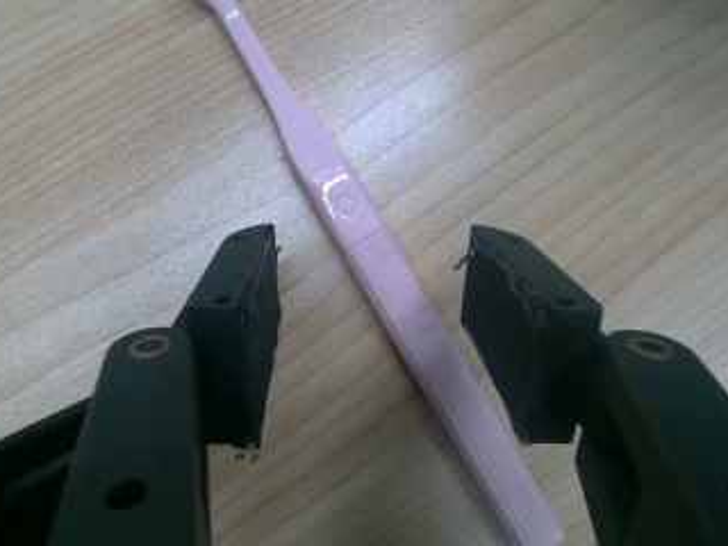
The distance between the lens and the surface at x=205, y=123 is 12.2 centimetres.
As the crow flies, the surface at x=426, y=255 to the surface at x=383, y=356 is 2.8 centimetres.
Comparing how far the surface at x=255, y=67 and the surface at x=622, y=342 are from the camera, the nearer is the surface at x=622, y=342.
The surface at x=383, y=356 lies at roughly 12.4 centimetres from the camera.
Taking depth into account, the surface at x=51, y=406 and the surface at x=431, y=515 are 9.5 centimetres apart.
